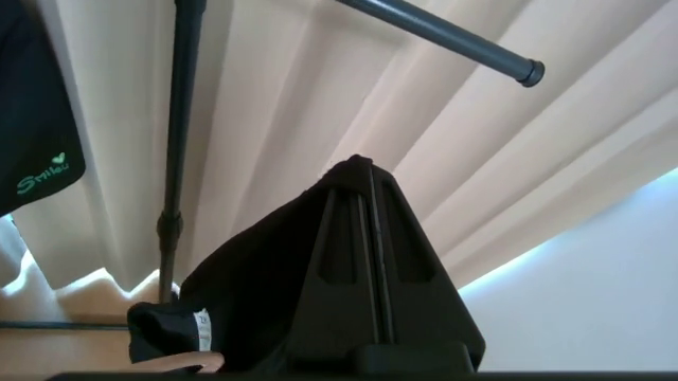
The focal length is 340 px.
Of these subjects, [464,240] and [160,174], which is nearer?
[160,174]

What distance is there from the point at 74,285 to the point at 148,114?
2.511 ft

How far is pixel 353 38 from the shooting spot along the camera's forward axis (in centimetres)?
48.6

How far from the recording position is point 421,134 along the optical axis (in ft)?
2.10

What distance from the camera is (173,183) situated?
0.40 metres

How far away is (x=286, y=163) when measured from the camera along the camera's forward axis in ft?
2.40

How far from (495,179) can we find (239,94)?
1.822 ft

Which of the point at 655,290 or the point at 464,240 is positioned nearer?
the point at 655,290

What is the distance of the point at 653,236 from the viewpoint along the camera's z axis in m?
0.74

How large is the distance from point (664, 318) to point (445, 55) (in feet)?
2.37

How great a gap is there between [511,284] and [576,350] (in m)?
0.22

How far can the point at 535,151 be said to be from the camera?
677mm

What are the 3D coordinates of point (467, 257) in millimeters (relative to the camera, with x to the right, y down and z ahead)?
(420, 215, 1081)

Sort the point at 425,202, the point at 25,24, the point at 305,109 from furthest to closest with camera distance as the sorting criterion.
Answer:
1. the point at 425,202
2. the point at 305,109
3. the point at 25,24

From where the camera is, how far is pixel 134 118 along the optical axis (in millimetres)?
587

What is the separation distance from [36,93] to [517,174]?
866mm

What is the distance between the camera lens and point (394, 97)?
570 mm

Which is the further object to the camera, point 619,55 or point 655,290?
point 655,290

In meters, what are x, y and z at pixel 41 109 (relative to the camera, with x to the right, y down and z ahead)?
(-0.447, -0.123, 0.516)

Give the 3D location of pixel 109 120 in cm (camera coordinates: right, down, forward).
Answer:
(-38.9, -12.1, 58.5)

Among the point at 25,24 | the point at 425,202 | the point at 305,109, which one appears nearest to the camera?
the point at 25,24

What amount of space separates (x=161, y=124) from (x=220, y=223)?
1.243ft

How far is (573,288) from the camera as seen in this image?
2.801 feet
